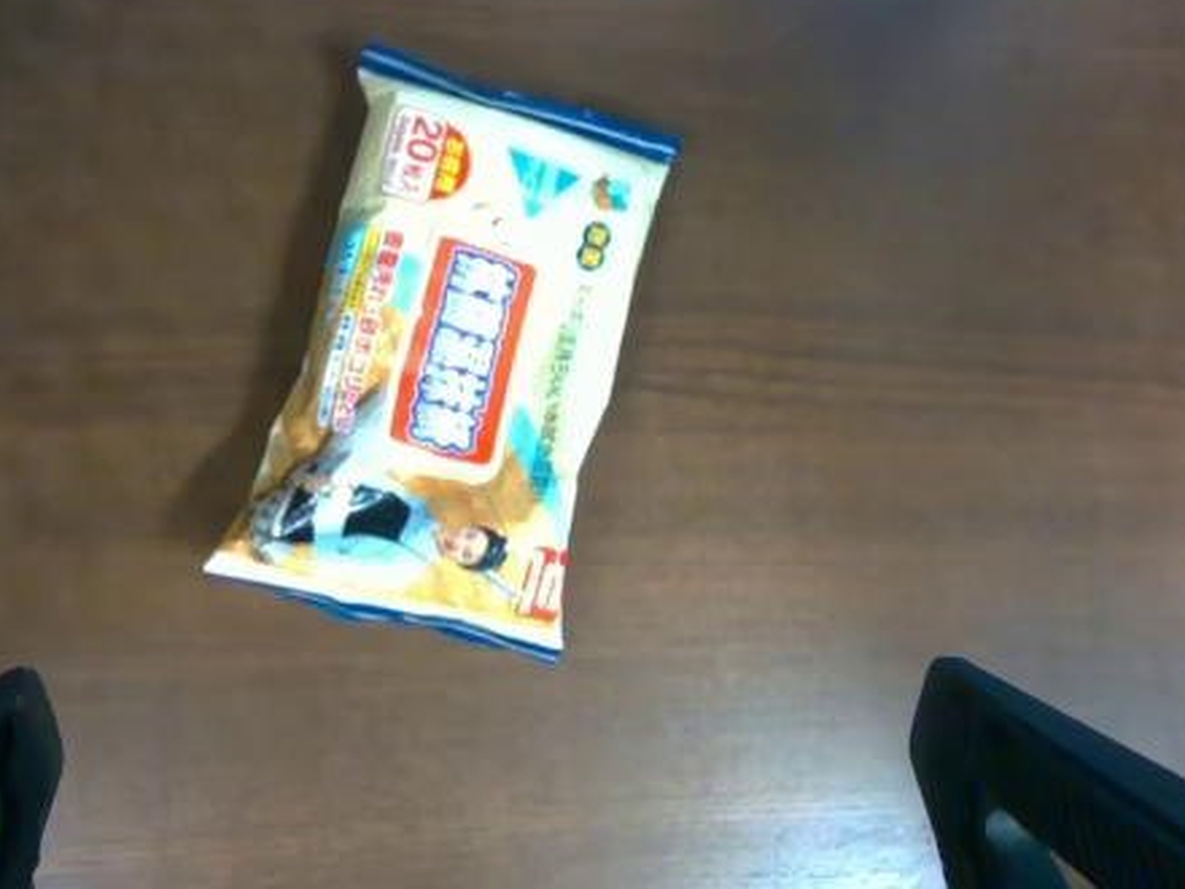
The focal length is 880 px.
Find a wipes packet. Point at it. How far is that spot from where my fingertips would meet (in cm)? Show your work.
Where the fingertips would meet: at (483, 716), depth: about 9.5 cm
Wipes packet: at (448, 391), depth: about 33.4 cm
Ahead = object depth - fingertip depth = 33.4 - 9.5 = 23.9 cm
Right of the fingertips: about -1.6 cm
Down from the fingertips: about -3.9 cm
Total distance = sqrt(ahead^2 + right^2 + down^2) = sqrt(23.9^2 + (-1.6)^2 + (-3.9)^2) = 24.3 cm
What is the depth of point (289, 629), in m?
0.346
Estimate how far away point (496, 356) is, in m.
0.340
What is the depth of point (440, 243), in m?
0.341
